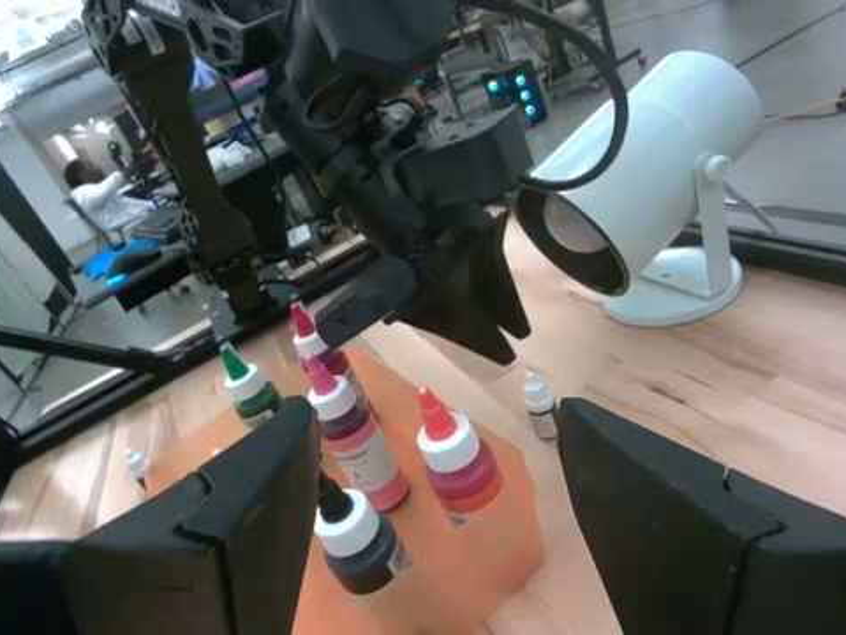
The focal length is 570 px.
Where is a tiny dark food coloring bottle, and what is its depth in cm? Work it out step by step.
Pixel: (367, 556)
Edges: (325, 549), (378, 513)
Span in pixels = sqrt((378 - 325)^2 + (549 - 513)^2) = 64 px
True span ≈ 2.7 cm
Depth = focal length * true span / span in pixels = 570 * 2.7 / 64 = 24.0 cm
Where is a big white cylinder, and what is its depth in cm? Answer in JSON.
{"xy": [617, 219], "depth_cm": 35.7}
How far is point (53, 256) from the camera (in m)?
4.643
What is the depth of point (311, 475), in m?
0.093
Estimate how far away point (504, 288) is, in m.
0.356
